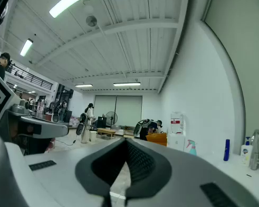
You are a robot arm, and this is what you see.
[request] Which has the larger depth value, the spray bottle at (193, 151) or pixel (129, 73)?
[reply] I think pixel (129, 73).
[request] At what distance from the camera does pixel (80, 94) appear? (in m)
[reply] Approximately 5.878m.
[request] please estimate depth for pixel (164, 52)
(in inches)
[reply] About 71.8in from the camera.
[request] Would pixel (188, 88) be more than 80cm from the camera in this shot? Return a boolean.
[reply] true
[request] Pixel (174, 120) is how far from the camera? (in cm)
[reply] I'd say 146.4cm.
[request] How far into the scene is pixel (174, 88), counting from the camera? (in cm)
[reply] The camera is 204.5cm from pixel (174, 88).
